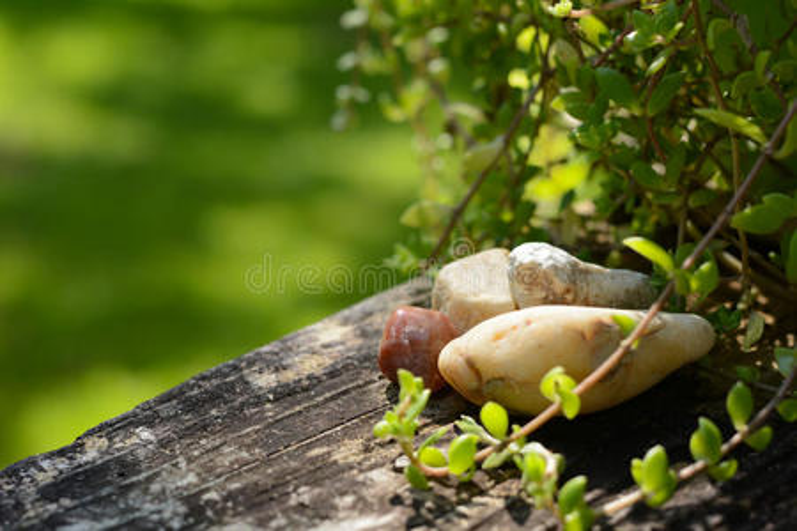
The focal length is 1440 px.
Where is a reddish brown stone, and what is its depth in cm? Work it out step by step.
Pixel: (415, 344)
Edge pixels: (394, 381), (424, 308)
Size in the image = √((424 - 394)² + (381 - 308)²) = 79 px
Real size ≈ 2.2 cm
Distance = focal length × real size / size in the image = 1440 × 2.2 / 79 = 40.1 cm
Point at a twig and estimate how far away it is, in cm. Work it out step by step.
Pixel: (486, 170)
Edge pixels: (427, 266), (548, 71)
Size in the image = √((548 - 427)² + (266 - 71)²) = 229 px
Real size ≈ 7.1 cm
Distance = focal length × real size / size in the image = 1440 × 7.1 / 229 = 44.6 cm
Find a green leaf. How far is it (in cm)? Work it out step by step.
Pixel: (732, 123)
Edge pixels: (696, 108), (766, 137)
Size in the image = √((766 - 696)² + (137 - 108)²) = 76 px
Real size ≈ 1.8 cm
Distance = focal length × real size / size in the image = 1440 × 1.8 / 76 = 34.1 cm
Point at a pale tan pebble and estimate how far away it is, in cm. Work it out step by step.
Pixel: (572, 349)
Edge pixels: (438, 363), (714, 338)
Size in the image = √((714 - 438)² + (363 - 338)²) = 277 px
Real size ≈ 7.0 cm
Distance = focal length × real size / size in the image = 1440 × 7.0 / 277 = 36.4 cm
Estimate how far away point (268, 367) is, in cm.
41.4
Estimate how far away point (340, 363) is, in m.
0.415
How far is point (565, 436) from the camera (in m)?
0.366
